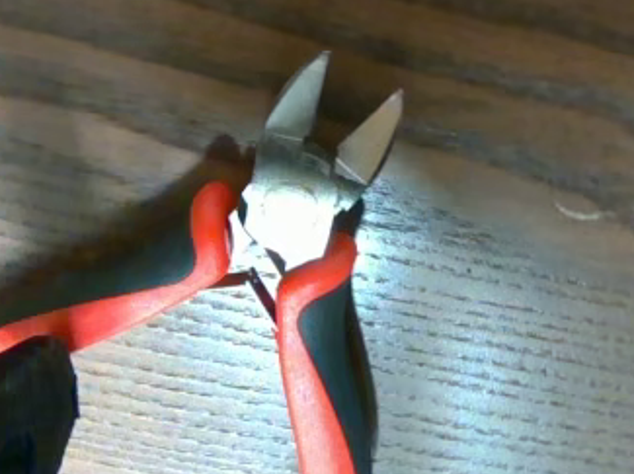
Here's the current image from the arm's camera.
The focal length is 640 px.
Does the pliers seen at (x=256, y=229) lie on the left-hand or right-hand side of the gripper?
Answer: left
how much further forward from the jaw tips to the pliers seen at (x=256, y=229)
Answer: around 0.7 centimeters
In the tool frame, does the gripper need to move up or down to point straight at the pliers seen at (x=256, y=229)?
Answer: up
